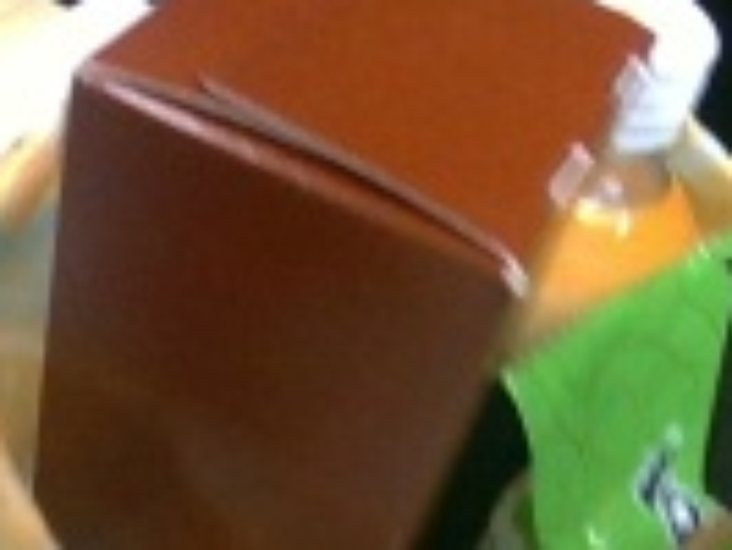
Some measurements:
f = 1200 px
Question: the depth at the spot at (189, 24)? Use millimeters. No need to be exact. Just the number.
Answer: 125

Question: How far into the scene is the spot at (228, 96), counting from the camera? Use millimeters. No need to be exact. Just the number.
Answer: 116

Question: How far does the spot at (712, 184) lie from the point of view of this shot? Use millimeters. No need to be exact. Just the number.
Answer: 205

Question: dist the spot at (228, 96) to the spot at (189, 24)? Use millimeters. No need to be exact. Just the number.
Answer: 14

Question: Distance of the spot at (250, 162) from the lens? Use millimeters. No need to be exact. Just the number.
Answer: 113

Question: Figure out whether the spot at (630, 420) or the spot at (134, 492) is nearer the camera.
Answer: spot at (134, 492)

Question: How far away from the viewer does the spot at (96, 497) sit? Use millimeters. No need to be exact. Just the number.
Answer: 145

